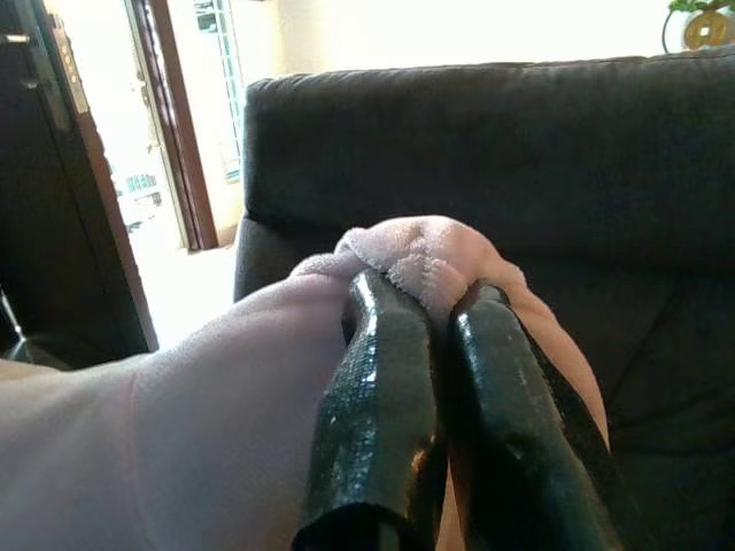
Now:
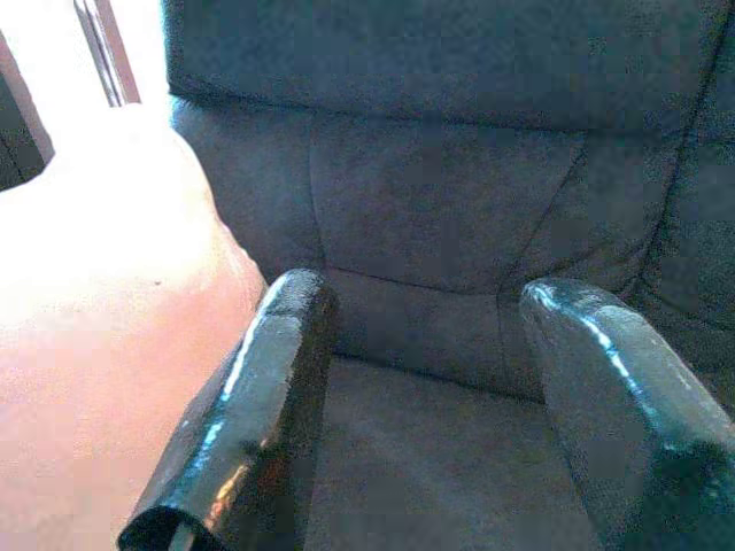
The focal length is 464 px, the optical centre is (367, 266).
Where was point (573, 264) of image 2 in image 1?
[671, 412]
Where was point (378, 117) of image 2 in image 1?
hidden
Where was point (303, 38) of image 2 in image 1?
[383, 176]
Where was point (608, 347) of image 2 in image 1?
on the gripper
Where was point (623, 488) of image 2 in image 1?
on the gripper
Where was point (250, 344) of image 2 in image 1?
on the gripper
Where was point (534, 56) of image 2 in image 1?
[620, 201]
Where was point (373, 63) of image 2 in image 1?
[452, 201]
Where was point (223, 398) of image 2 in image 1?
on the gripper
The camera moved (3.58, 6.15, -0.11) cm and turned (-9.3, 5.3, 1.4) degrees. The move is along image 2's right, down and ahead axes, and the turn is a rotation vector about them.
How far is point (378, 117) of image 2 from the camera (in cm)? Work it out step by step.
Match in image 1: hidden, so can't triangulate
Estimated depth ~ 52.0 cm
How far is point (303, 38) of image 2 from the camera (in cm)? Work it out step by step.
Match in image 1: (383, 176)
Lens distortion: small
With the camera's turn undone = (383, 176) rotated by (9.3, -5.3, -1.4) degrees = (336, 94)
Parallax in y = 94 - 38 = 56 px
Pixels from centre = 94 - 266 = -172 px
Depth = (focal length * move down - pixels from centre * move ahead) / parallax = (464 * 6.15 - (-172) * (-0.11)) / 56 = (2853.6 - 18.92) / 56 = 2834.68 / 56 = 50.6 cm
